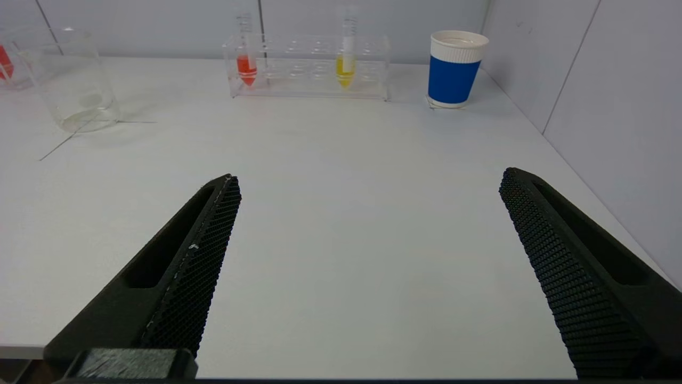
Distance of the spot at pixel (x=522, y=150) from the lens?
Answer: Somewhere near 41.9 centimeters.
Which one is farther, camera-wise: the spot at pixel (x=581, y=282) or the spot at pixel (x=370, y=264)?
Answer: the spot at pixel (x=370, y=264)
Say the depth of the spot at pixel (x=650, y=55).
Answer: Close to 29.6 centimeters.
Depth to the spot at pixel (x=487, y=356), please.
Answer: It's about 21.9 centimeters away.
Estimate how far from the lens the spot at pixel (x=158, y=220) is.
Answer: Its depth is about 31.1 centimeters.
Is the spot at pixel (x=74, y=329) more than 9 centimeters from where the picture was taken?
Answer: No
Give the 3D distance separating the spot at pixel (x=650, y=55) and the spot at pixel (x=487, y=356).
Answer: Looks like 29.2 centimeters.
